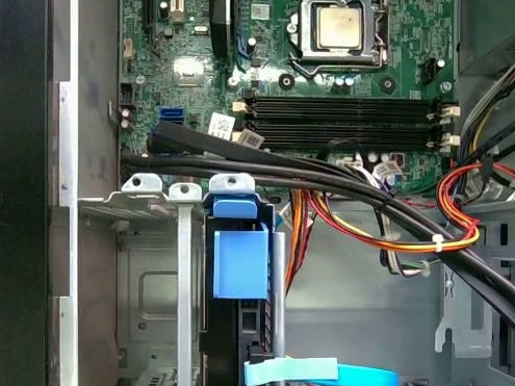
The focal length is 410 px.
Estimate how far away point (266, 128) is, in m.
0.291
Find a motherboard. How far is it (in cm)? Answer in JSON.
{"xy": [298, 70], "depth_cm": 29.7}
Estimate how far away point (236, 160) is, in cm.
22.9
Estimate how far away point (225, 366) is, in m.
0.162
